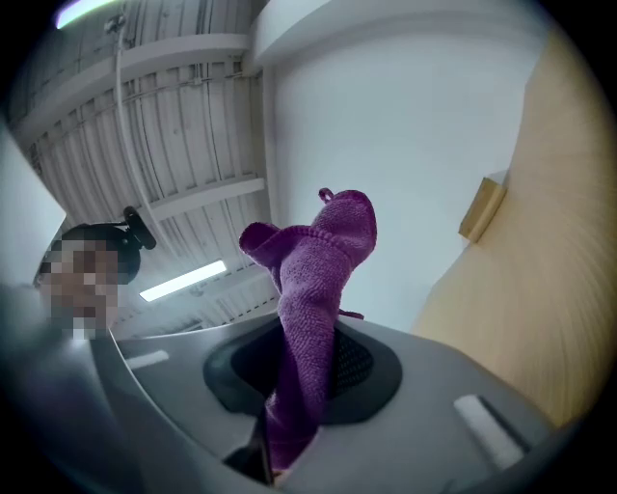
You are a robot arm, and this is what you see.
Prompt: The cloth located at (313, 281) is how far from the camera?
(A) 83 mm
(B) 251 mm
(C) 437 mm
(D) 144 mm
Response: (A) 83 mm

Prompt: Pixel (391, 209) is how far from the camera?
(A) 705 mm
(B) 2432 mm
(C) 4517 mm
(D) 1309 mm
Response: (A) 705 mm

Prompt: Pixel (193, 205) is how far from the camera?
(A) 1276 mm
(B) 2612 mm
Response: (A) 1276 mm

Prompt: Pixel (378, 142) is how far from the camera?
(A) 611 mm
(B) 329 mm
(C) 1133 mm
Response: (A) 611 mm

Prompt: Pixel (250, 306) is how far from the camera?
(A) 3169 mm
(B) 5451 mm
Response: (A) 3169 mm

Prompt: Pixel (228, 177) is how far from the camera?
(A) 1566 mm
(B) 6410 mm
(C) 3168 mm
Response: (A) 1566 mm

